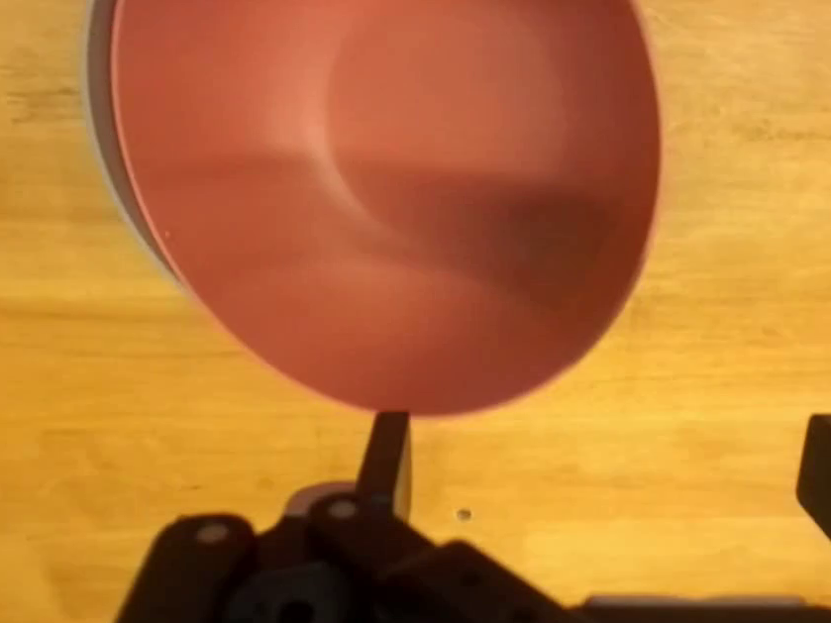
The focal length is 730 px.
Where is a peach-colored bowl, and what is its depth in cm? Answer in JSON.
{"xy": [389, 156], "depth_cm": 29.6}
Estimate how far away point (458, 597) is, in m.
0.087
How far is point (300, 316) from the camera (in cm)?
27.9
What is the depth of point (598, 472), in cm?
41.5
